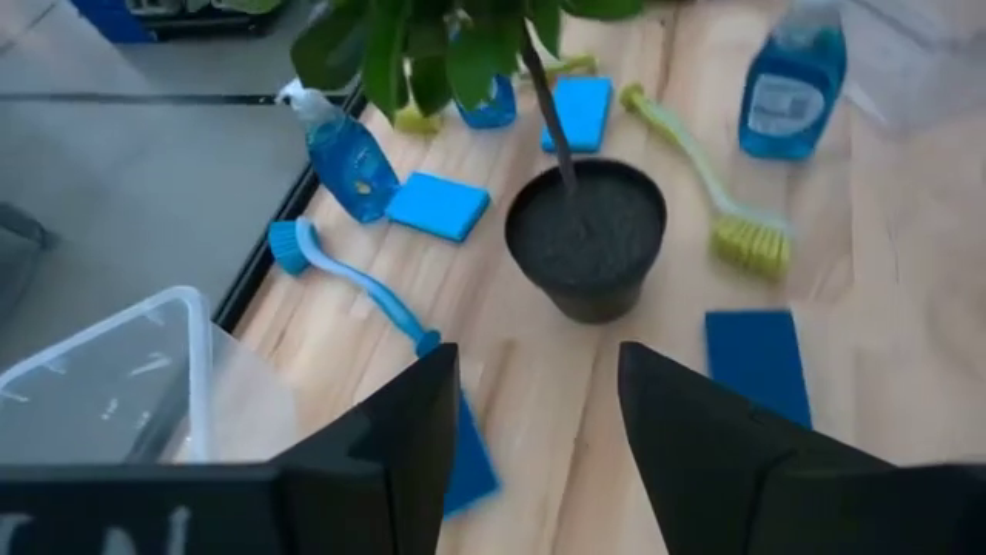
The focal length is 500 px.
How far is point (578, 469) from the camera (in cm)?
37.7
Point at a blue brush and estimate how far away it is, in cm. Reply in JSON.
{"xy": [293, 236], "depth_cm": 54.8}
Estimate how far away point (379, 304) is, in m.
0.484
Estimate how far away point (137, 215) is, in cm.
217.8
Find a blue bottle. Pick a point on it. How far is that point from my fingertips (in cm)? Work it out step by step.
Where the fingertips would meet: pixel (543, 369), depth ≈ 11.0 cm
Blue bottle: pixel (495, 114), depth ≈ 58.4 cm
Ahead = object depth - fingertip depth = 58.4 - 11.0 = 47.4 cm
Right of the fingertips ≈ -1.2 cm
Down from the fingertips ≈ -21.5 cm
Total distance = sqrt(ahead^2 + right^2 + down^2) = sqrt(47.4^2 + (-1.2)^2 + (-21.5)^2) = 52.1 cm
